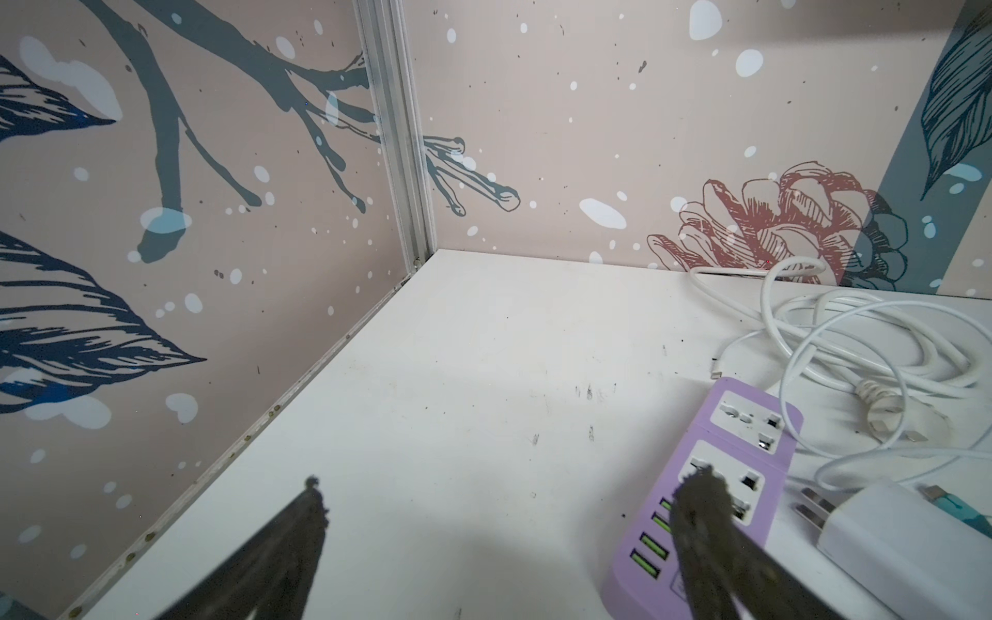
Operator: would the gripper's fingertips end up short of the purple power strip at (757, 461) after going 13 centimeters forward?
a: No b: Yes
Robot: a
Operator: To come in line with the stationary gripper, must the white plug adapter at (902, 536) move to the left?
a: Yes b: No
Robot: a
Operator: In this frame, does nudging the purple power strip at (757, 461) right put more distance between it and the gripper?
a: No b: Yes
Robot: b
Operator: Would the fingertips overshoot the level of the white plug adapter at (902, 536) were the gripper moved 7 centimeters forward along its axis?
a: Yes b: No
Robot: a
